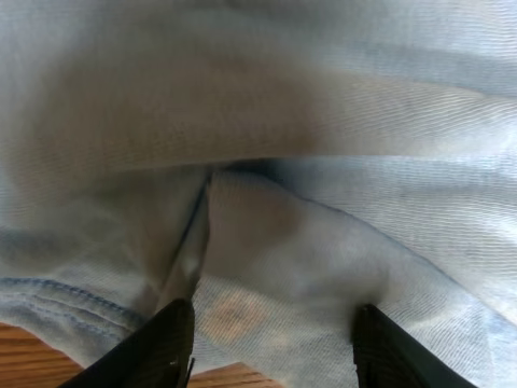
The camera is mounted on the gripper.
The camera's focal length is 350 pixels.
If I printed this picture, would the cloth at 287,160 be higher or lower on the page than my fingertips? higher
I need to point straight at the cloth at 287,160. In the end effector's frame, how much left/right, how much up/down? right: 0.1 inches, then up: 1.6 inches
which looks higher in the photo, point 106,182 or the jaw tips point 106,182
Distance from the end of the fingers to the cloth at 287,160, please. 1.7 inches
